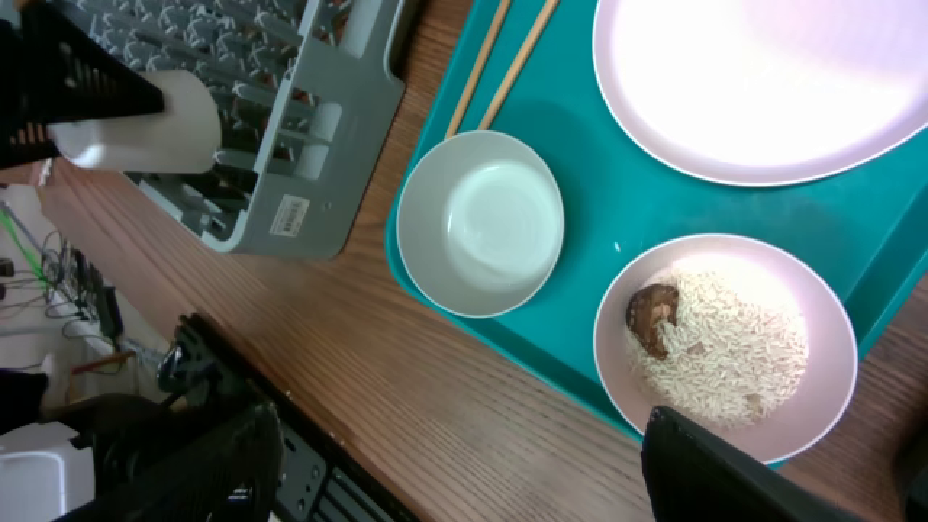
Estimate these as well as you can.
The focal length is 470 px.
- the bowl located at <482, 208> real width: 114mm.
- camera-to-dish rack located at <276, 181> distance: 332mm.
